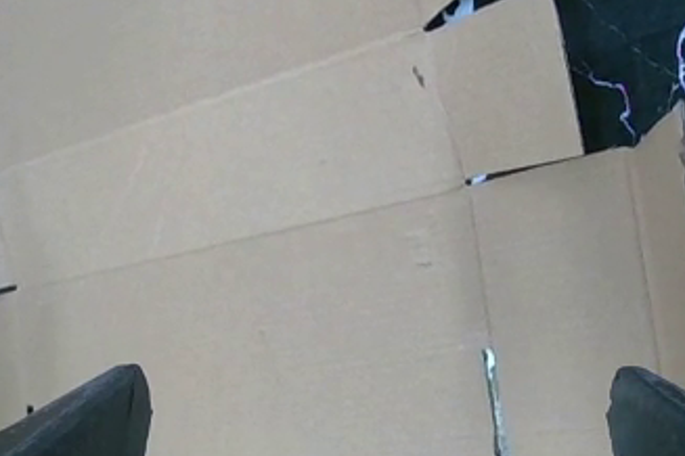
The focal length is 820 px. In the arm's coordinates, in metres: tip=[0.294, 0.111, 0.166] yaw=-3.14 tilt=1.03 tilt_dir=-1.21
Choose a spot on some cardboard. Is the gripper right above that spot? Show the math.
Cardboard: pixel (164, 5)
Spot straight below the gripper: (602, 352)
Offset right in the picture ≈ -0.198 m
Offset up in the picture ≈ 0.158 m
Picture right, in the arm's axes = (cos(yaw), sin(yaw)) = (cos(-3.14), sin(-3.14)) = (-1.000, -0.002)
Picture up, in the arm's axes = (-sin(yaw), cos(yaw)) = (0.002, -1.000)
Move = offset right × picture right + offset up × picture up = -0.198 × (-1.000, -0.002) + 0.158 × (0.002, -1.000) = (0.198, -0.158) m
Target = tip + move = (0.294, 0.111) + (0.198, -0.158) = (0.492, -0.047) m
Length of the move = √(0.198² + (-0.158)²) = 0.253 m
Lined up (within 0.02 m)? 0.253 ≥ 0.02, so no
